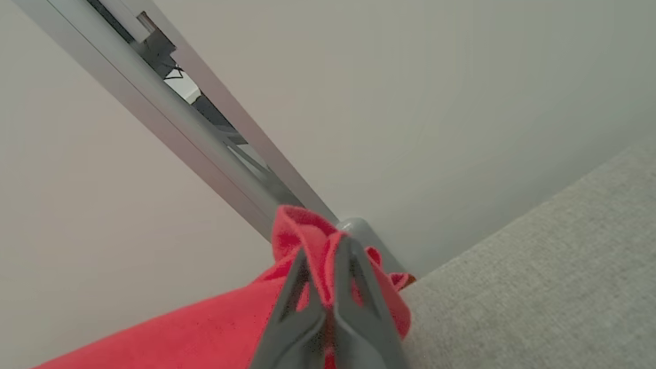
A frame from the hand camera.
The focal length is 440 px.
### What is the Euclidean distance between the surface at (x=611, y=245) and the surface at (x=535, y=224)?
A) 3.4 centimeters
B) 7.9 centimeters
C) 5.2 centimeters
A)

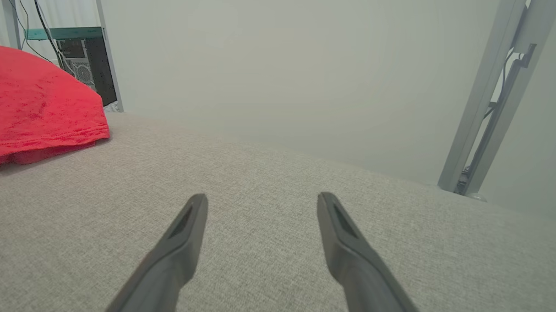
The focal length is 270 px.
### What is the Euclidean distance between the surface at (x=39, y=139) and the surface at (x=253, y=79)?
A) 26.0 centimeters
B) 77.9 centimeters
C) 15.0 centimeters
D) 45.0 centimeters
D)

